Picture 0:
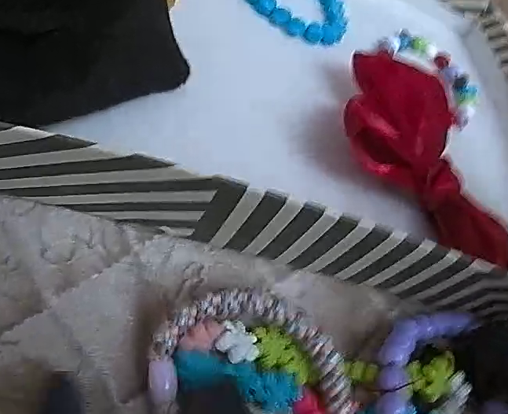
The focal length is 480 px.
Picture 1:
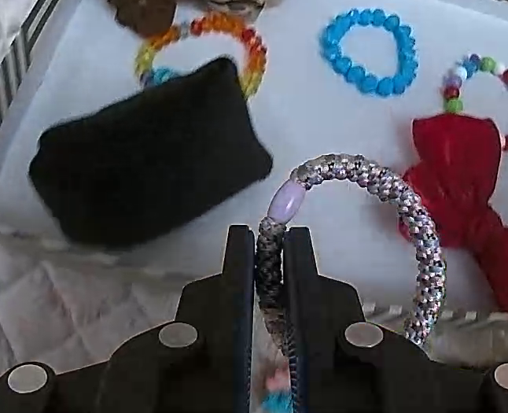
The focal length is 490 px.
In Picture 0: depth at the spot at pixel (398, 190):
7.8in
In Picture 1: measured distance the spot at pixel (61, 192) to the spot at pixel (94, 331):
2.4in
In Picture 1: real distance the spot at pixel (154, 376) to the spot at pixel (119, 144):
5.0in
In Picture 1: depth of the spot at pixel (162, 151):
7.7in
